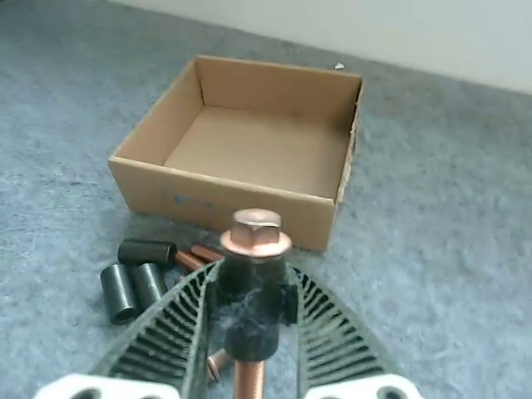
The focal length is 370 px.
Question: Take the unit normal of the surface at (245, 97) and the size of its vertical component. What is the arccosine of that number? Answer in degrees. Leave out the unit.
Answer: 89

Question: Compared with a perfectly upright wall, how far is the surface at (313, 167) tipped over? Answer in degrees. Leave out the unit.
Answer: 89

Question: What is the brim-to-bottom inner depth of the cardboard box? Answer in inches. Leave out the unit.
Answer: 2.0

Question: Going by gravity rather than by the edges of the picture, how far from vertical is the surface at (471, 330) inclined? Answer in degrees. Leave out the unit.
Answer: 90

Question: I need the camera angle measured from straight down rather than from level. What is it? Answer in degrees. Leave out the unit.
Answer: 41

